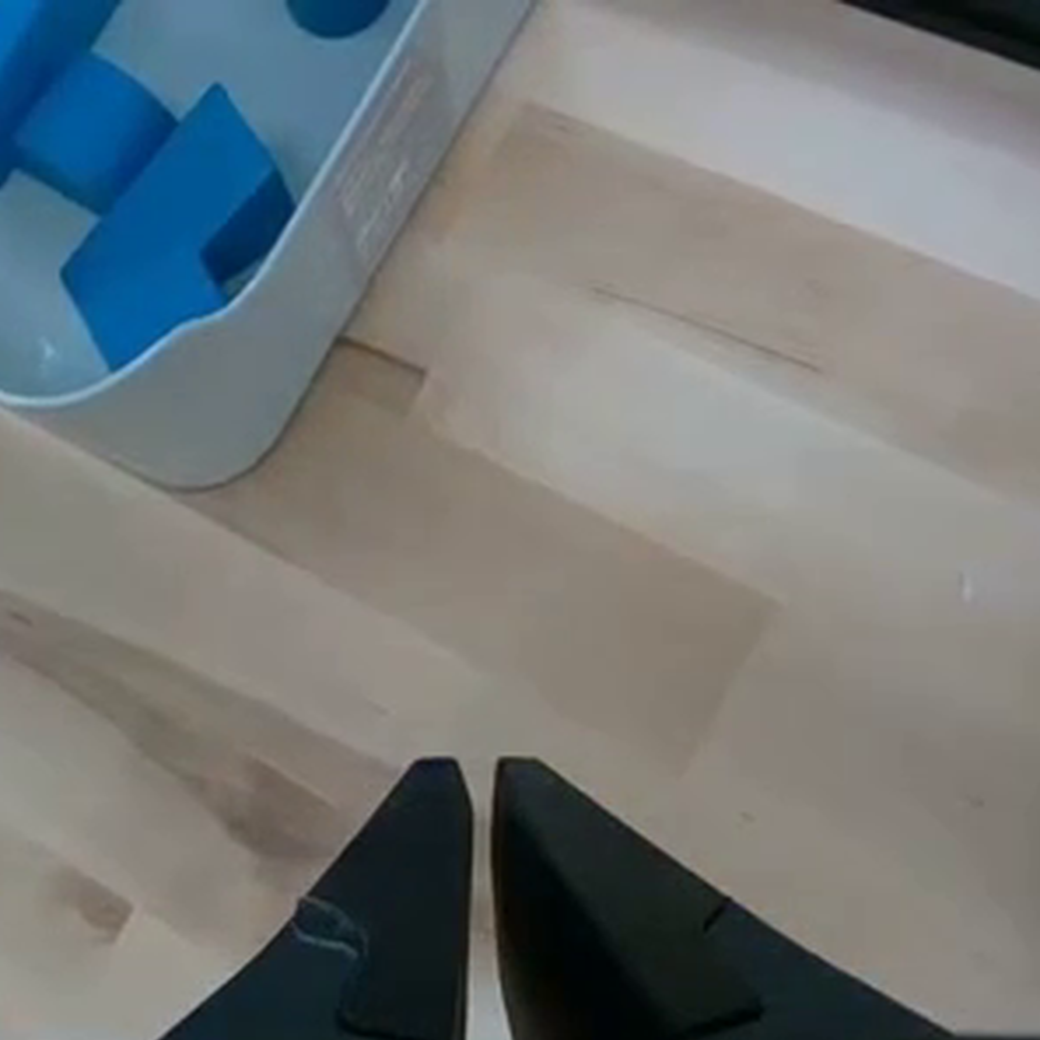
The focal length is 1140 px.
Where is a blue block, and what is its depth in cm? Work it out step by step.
Location: (96, 127)
Edge pixels: (51, 184), (136, 77)
Size in pixels = √((136 − 51)² + (184 − 77)²) = 137 px
Physical size ≈ 3.4 cm
Distance = focal length × physical size / size in pixels = 1140 × 3.4 / 137 = 28.3 cm
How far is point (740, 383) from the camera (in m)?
0.261
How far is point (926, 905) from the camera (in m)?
0.233
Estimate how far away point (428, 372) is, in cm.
27.7
